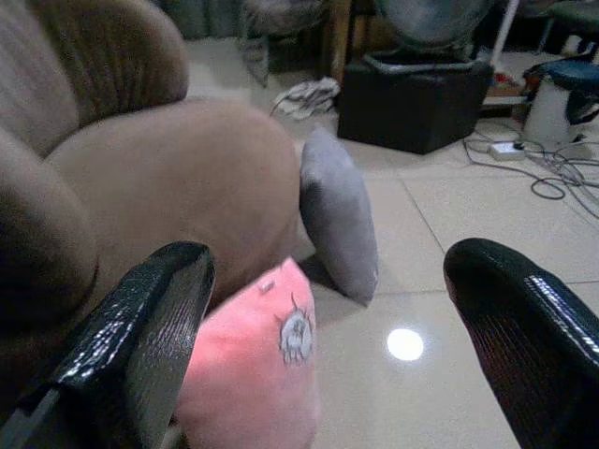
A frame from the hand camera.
### Compute the depth of the spot at (372, 353) in camera coordinates. Answer in cm. Round it. Don't use digits.
eighty-four centimetres

### Determine whether the spot at (356, 434) or the spot at (67, 60) is closer to the camera.
the spot at (356, 434)

### What's the camera's distance to the spot at (564, 201)? Answer in cm. Round it. Don't use digits.
one hundred thirty centimetres

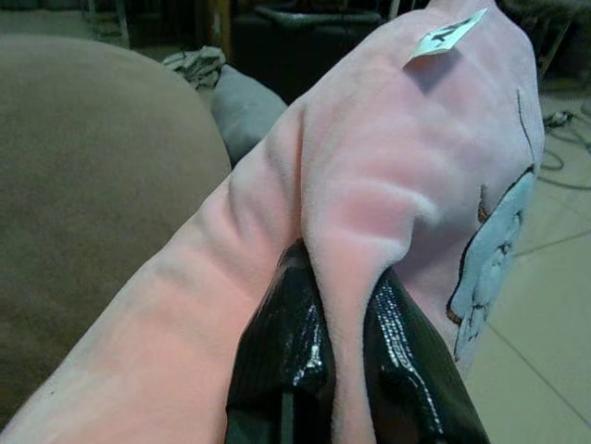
### Compute the depth of the spot at (466, 148) in camera coordinates. Answer in cm. Round it. Don't use digits.
eleven centimetres

### Determine whether the spot at (129, 57) or the spot at (423, 107) is closer to the camera.
the spot at (423, 107)

### What's the camera's distance to the white tag at (443, 35)? Answer in cm. Round it. Don't use digits.
twelve centimetres

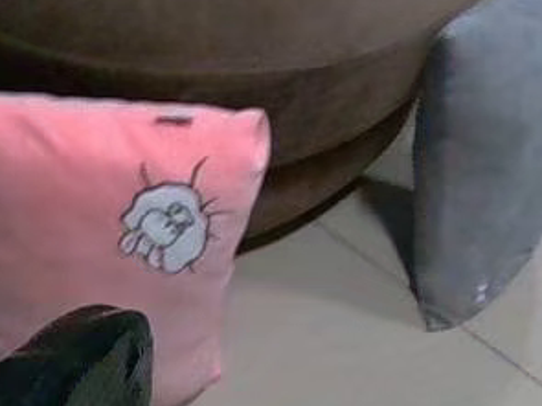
### Compute the depth of the spot at (237, 63) in camera coordinates. Answer in cm. Round it. Don't use digits.
sixty-two centimetres

### Determine whether the grey pillow at (495, 142) or the small cartoon motif at (168, 223) is closer to the camera.
the small cartoon motif

### What's the camera's distance to the spot at (287, 85)? Answer in cm. Round it. Don't use digits.
sixty-five centimetres

